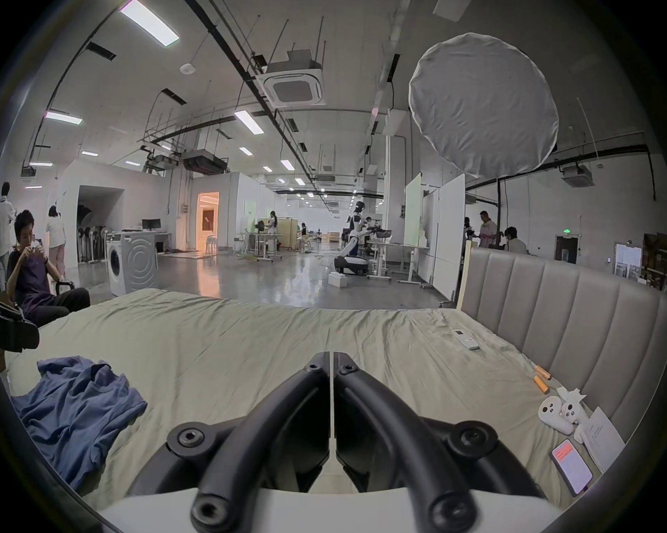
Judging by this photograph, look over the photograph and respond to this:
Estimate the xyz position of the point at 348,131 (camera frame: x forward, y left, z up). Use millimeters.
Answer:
(6072, -539, 4733)

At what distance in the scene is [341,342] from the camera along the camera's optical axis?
2.157 feet

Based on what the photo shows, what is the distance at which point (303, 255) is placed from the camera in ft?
21.377

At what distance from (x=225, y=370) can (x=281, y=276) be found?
138.01 inches

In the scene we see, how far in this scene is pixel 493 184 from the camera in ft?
20.056

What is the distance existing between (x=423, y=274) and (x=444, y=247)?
40.06 inches

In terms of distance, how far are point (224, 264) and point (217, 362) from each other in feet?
16.216

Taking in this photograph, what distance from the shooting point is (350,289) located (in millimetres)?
3139

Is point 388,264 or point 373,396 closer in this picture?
point 373,396

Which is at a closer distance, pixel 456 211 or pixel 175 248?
pixel 456 211

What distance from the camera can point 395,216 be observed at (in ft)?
18.339

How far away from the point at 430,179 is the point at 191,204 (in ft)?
28.506

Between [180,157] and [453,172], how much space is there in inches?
376.19

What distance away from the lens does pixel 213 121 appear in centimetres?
364.3

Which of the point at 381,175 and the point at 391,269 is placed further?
the point at 381,175

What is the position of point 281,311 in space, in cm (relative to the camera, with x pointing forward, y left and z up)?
(89.1, 23.8, -20.7)

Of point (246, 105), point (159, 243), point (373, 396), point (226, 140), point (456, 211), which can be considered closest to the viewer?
point (373, 396)

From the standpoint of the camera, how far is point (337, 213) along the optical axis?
7237 mm

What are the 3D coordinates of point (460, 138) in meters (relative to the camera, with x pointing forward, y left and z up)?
(0.823, -0.701, 0.704)

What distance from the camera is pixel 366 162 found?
6932 millimetres

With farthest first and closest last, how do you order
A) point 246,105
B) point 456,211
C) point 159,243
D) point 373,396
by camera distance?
point 159,243, point 246,105, point 456,211, point 373,396

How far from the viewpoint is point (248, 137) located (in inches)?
234.93

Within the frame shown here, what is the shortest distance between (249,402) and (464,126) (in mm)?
1425
